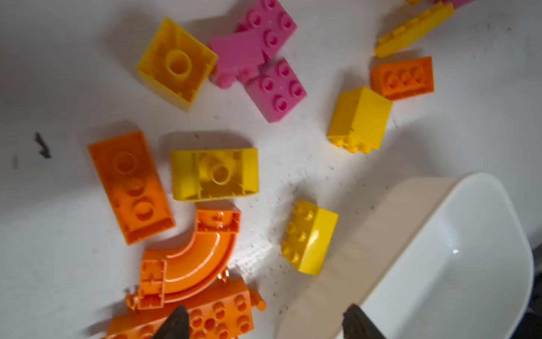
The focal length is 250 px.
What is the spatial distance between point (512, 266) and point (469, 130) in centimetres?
13.8

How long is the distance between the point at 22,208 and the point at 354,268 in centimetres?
22.9

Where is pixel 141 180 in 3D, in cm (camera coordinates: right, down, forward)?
(-8.5, 0.7, 16.2)

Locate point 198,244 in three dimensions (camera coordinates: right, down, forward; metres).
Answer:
(-0.052, 0.051, 0.177)

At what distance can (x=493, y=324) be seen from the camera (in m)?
0.242

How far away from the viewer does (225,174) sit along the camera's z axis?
0.173 m

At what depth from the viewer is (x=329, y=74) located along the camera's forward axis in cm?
21.8

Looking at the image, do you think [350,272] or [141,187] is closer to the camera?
[141,187]

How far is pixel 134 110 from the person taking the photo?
167mm

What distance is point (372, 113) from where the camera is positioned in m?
0.199

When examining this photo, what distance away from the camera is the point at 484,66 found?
0.952ft

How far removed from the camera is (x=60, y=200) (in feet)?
0.509

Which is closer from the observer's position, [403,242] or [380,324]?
[403,242]

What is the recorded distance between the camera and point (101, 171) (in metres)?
0.152

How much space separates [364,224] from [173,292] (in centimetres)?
17.2

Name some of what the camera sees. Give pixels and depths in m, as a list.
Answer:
- spiky orange bar [219,315]: 0.178 m
- orange arch [196,254]: 0.178 m

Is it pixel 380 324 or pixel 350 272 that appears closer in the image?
pixel 350 272

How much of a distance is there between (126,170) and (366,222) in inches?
7.97
